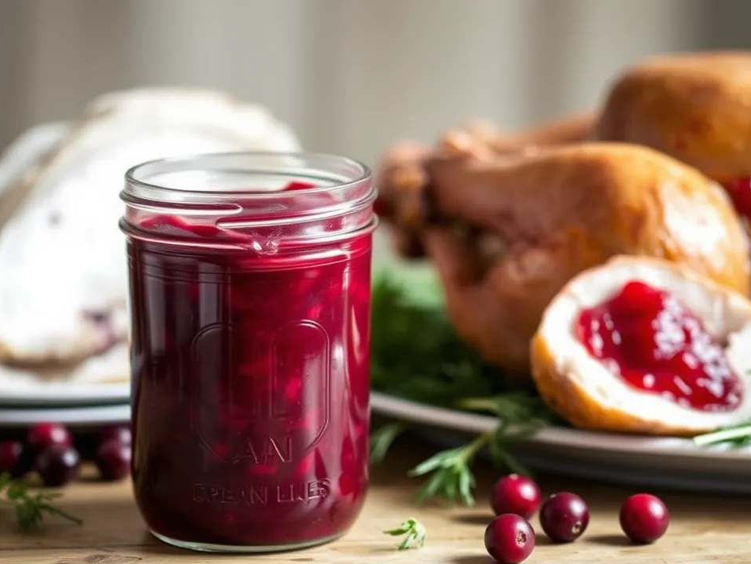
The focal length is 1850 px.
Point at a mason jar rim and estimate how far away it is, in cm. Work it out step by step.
Pixel: (202, 161)
Endpoints: (124, 179), (369, 169)
Size in the image = √((369 - 124)² + (179 - 169)²) = 245 px
True size ≈ 7.7 cm
Depth = focal length × true size / size in the image = 1850 × 7.7 / 245 = 58.1 cm
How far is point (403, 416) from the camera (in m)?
0.642
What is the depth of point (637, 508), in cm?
56.8
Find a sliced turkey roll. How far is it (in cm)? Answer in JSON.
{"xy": [81, 239], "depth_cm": 68.6}
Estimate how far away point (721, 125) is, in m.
0.653
